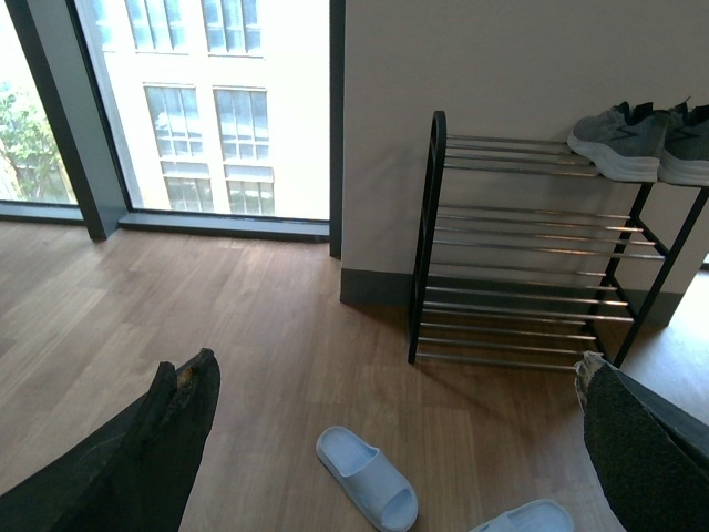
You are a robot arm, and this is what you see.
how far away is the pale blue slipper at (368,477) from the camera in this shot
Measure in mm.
Roughly 728 mm.
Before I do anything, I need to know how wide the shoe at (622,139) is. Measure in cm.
Roughly 14.8 cm.
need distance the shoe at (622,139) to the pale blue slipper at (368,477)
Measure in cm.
Roughly 66.2 cm.
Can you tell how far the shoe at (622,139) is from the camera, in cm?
Roughly 65.9 cm.
